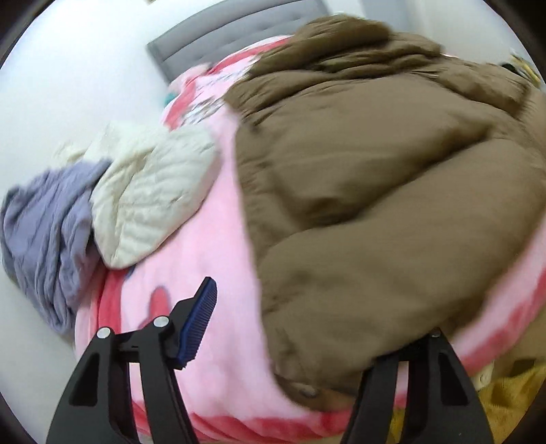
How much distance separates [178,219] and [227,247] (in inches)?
3.58

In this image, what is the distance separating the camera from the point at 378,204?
8.8 centimetres

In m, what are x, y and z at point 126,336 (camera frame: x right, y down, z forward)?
(-0.060, 0.044, 0.063)

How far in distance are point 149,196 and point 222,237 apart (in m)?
0.149

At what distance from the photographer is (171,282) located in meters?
0.203

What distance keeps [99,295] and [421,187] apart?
1.369ft

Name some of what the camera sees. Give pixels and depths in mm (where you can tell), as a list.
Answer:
- pink cartoon-print blanket [191,246]: 221 mm
- crumpled lavender garment [44,232]
- cream quilted garment [149,198]: 262 mm

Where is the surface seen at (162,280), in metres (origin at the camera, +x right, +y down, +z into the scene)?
(-0.123, 0.056, 0.211)

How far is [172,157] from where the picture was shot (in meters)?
0.268

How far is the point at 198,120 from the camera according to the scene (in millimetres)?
479

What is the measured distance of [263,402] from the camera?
10.6 cm

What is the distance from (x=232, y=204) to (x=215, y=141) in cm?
10.8

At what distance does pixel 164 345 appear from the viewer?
0.060 m

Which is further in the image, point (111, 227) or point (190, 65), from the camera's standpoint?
point (190, 65)

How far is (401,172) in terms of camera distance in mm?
82

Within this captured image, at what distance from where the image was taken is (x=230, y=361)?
0.134 meters

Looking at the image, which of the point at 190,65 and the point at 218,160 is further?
the point at 190,65

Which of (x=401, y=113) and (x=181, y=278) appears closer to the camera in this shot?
(x=401, y=113)
